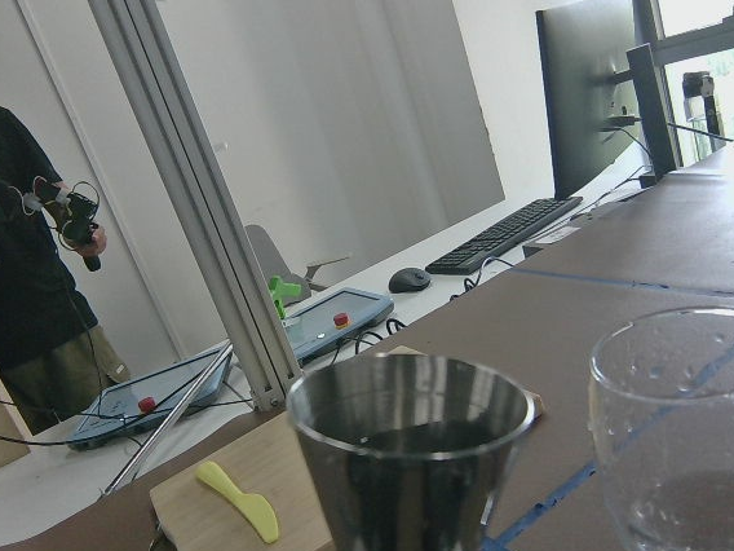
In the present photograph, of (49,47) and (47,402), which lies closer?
(47,402)

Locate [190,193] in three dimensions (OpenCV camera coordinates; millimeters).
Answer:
(-194, -90, 656)

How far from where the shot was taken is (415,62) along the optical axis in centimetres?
257.5

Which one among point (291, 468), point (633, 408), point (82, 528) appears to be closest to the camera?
point (633, 408)

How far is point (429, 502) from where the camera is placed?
161mm

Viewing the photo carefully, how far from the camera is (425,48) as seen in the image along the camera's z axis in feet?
8.23

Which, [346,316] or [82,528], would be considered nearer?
[82,528]

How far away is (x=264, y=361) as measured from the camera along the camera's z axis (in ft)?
2.33

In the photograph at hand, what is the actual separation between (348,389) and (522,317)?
1.871 feet

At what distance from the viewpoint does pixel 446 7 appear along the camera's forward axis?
2.35 m

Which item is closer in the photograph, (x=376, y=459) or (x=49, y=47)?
(x=376, y=459)

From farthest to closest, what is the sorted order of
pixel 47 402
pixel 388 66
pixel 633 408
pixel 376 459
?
pixel 388 66, pixel 47 402, pixel 633 408, pixel 376 459

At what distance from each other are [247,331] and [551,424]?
35.4 cm

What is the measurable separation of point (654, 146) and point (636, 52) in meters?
0.18

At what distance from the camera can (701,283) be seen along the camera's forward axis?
667 mm

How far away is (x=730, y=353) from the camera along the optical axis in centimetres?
21.6

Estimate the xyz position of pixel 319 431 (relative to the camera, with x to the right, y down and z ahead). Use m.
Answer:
(-0.015, 0.050, 0.190)

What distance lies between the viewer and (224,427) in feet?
2.34

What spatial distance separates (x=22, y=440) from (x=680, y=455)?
4.127ft

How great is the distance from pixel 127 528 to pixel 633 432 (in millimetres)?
548

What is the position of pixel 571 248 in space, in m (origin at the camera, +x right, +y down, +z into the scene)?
(0.305, -0.039, 0.901)

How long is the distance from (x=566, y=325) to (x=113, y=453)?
0.79 m

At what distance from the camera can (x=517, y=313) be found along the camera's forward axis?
752mm
